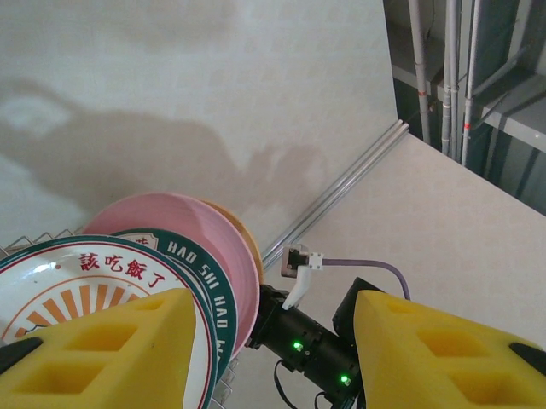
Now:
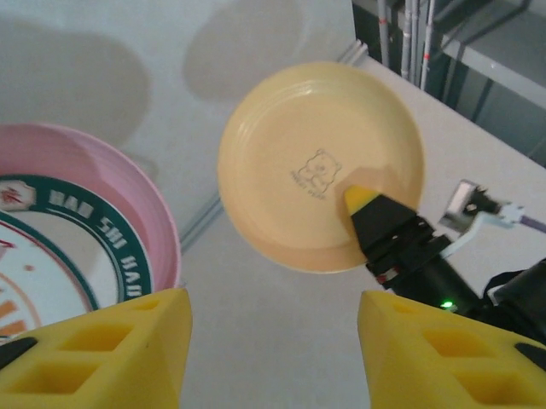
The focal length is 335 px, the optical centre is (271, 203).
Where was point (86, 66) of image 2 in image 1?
[182, 143]
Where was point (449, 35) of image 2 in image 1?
[489, 107]
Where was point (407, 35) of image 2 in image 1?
[446, 106]
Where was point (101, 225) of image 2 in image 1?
[202, 270]
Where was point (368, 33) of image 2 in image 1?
[408, 103]
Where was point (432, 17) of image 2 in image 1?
[471, 91]
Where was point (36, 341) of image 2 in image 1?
on the gripper
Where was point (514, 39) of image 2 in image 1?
out of view
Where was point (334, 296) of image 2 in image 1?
hidden
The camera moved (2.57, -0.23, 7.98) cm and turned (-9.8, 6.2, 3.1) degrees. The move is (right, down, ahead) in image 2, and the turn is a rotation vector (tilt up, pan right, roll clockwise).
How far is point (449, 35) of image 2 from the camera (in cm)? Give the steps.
Match in image 1: (489, 107)
Lens distortion: small
Without the rotation = (489, 107) rotated by (9.8, -6.2, -3.1) degrees = (446, 38)
Shift in x = 446 - 449 = -3 px, too small to triangulate
Estimated depth ≈ 274.6 cm
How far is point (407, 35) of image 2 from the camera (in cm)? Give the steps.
Match in image 1: (446, 106)
Lens distortion: small
Without the rotation = (446, 106) rotated by (9.8, -6.2, -3.1) degrees = (405, 38)
Shift in y = 38 - 35 = 3 px, too small to triangulate
Estimated depth ≈ 266.3 cm
